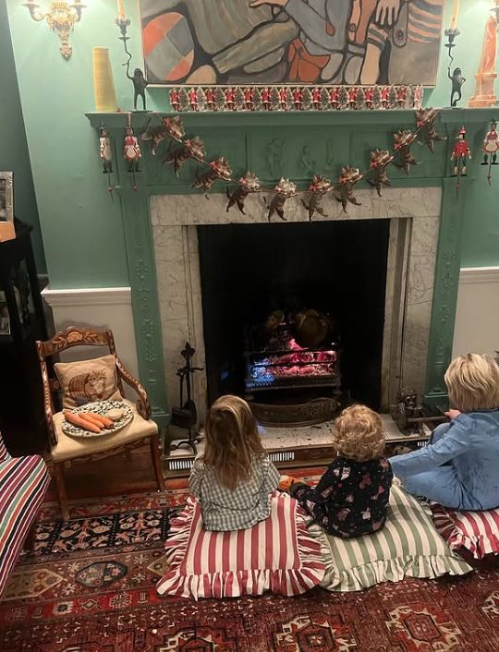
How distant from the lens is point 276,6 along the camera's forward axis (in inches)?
100

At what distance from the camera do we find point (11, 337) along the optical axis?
2.79m

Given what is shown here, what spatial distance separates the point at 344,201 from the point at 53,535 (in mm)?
2283

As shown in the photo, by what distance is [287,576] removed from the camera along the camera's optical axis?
2039mm

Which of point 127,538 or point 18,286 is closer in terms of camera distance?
point 127,538

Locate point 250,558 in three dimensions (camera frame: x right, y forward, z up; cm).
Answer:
(1, 207, -94)

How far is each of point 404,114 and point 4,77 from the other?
2310 mm

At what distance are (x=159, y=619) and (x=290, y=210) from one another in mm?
2097

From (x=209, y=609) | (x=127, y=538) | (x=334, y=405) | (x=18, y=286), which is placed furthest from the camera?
(x=334, y=405)

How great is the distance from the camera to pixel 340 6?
8.44ft

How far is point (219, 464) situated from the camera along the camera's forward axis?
2033 millimetres

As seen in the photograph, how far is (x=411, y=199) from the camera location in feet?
9.65

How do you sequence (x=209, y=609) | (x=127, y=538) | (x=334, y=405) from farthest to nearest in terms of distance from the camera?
1. (x=334, y=405)
2. (x=127, y=538)
3. (x=209, y=609)

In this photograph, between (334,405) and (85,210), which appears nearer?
(85,210)

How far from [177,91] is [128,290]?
1103 mm

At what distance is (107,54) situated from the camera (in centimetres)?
248

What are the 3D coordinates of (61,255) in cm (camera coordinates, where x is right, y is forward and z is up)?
(-107, 291, 40)

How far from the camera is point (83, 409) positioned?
274 cm

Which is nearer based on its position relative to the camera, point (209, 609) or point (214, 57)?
point (209, 609)

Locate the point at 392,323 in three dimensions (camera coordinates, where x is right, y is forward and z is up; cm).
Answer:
(92, 329, 1)

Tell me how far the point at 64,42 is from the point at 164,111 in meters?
0.57

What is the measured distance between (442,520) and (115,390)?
181 cm

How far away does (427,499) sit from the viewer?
7.83 ft
